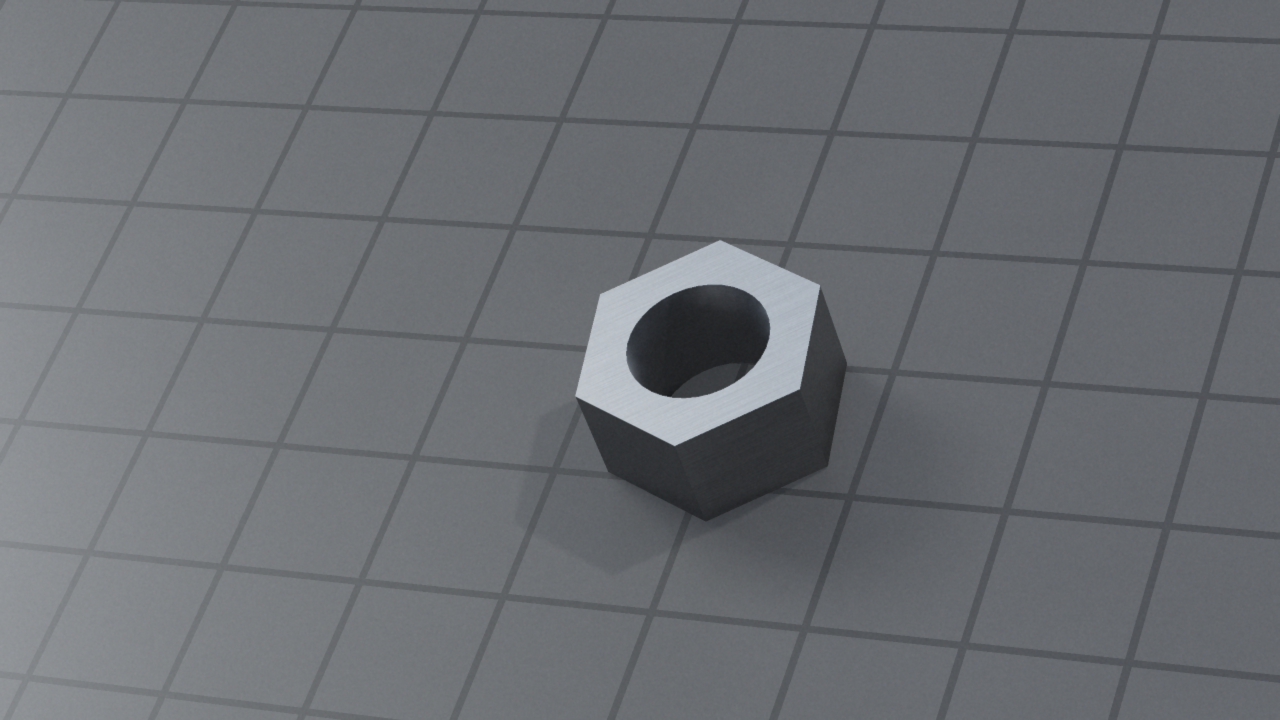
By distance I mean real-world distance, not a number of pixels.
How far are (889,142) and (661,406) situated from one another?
0.082m

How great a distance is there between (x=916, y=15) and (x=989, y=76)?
2.3 centimetres

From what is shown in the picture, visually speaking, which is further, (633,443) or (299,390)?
(299,390)

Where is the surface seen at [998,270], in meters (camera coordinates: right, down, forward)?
(0.061, -0.015, 0.631)

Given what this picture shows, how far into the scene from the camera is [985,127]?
65.4cm

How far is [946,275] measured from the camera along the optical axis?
0.633 metres

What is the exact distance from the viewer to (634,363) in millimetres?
617

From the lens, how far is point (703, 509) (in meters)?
0.609

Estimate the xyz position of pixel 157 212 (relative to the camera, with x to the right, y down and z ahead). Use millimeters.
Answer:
(-91, -28, 697)

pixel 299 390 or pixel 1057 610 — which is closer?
pixel 1057 610

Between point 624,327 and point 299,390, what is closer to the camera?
point 624,327

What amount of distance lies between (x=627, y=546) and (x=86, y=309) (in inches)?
5.12

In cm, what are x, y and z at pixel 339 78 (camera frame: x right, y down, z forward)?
(-5.8, -5.4, 70.8)

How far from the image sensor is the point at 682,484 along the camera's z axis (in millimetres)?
606

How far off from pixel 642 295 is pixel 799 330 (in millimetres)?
30

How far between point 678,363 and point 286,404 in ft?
0.243

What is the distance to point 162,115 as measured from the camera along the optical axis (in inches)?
28.15

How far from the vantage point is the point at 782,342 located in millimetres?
605

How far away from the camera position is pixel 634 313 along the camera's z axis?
618 mm

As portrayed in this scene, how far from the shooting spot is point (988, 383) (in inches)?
24.20

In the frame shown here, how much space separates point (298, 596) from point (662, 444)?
71 millimetres
